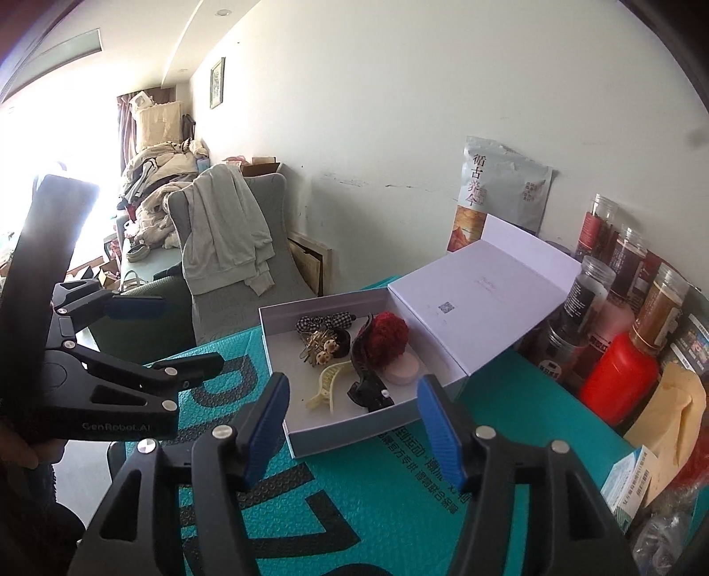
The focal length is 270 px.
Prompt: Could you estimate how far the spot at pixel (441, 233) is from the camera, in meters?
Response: 0.646 m.

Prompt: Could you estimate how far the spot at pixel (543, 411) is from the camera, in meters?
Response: 0.300 m.

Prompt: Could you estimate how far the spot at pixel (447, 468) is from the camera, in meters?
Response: 0.074 m.

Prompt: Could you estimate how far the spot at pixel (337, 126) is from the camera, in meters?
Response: 0.764 m.

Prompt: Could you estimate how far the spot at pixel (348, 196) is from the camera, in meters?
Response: 0.856 m.

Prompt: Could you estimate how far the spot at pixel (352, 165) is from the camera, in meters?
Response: 0.788 m.

